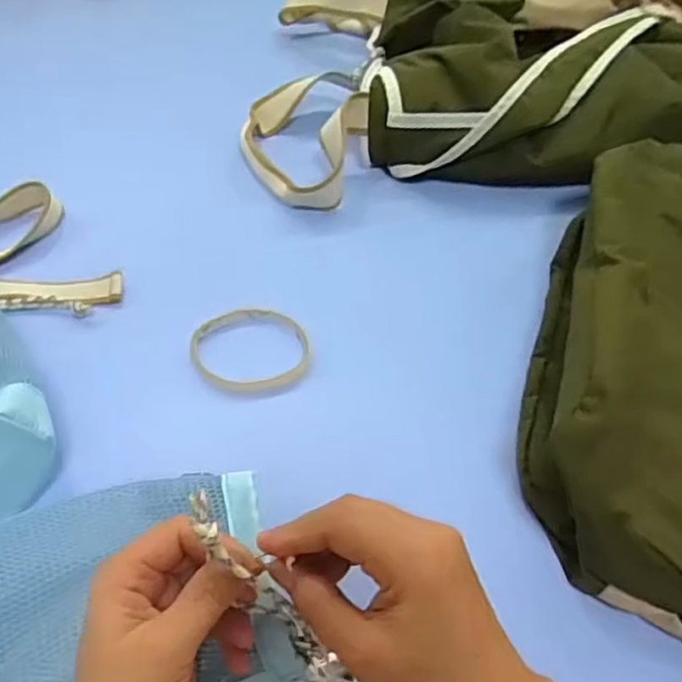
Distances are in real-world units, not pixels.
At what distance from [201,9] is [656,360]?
0.756m

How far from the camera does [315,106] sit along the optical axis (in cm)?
71.3

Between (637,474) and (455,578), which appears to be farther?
(637,474)

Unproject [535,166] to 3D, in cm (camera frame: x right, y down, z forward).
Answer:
(16.6, -15.0, 61.9)

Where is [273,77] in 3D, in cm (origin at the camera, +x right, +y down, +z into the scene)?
(-8.4, -30.6, 79.9)

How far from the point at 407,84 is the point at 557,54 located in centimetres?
13.9

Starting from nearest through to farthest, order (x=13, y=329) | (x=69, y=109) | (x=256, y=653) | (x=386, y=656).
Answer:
(x=386, y=656) → (x=256, y=653) → (x=13, y=329) → (x=69, y=109)

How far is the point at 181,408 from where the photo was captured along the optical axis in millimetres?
498

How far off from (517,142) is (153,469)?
1.391 feet

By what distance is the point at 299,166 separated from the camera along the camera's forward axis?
2.144 feet

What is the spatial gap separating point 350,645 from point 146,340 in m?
0.324

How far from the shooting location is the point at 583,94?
641 mm

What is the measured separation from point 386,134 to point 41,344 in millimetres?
366

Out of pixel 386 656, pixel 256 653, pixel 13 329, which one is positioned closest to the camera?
pixel 386 656

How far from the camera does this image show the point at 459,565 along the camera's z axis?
0.269 m

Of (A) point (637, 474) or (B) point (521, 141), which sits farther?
(B) point (521, 141)

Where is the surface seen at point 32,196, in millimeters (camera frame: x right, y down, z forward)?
(-281, -130, 584)

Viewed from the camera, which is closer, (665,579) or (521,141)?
(665,579)

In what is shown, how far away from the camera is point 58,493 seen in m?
0.397

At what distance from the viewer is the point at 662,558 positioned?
0.355 meters

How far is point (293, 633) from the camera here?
300mm

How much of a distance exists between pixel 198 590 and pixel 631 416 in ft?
0.832

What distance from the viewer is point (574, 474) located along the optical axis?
36.4cm
